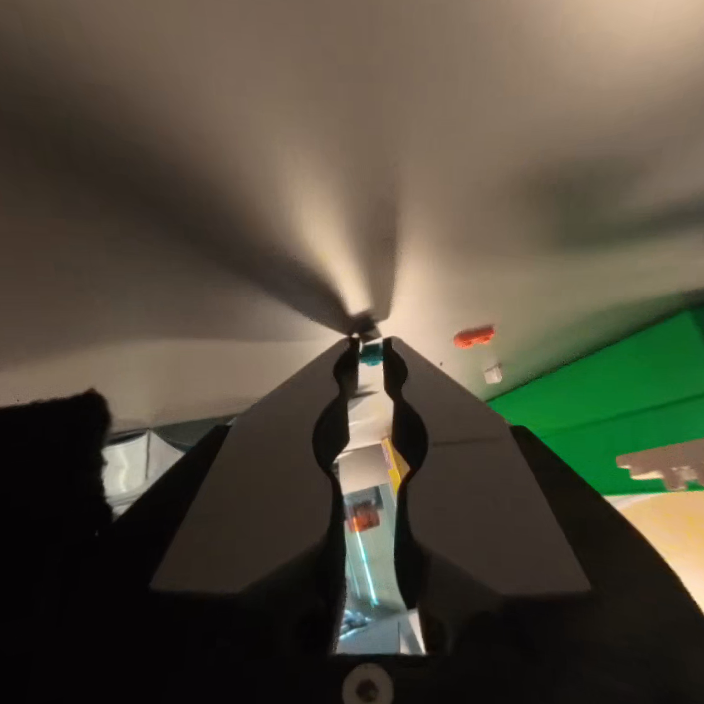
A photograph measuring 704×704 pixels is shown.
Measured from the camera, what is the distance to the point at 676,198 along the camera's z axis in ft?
0.386

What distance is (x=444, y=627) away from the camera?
0.232 ft

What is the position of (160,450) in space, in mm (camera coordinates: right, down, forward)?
(-90, 48, 215)

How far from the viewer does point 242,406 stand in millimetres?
211

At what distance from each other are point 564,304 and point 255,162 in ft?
0.512

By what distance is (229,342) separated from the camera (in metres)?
0.134

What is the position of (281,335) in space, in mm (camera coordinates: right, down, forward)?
(-21, -4, 139)

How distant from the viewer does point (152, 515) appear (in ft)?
0.249

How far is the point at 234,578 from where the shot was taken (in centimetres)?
6.5

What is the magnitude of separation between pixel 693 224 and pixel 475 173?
9.7 centimetres

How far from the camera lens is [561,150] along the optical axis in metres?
0.086

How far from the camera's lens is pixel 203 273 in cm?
9.5

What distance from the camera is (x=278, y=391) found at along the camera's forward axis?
0.352 feet

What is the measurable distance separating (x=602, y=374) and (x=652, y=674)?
0.304m

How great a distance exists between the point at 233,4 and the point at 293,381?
75 mm

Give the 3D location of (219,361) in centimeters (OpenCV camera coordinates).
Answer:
(-4.2, 0.4, 14.6)
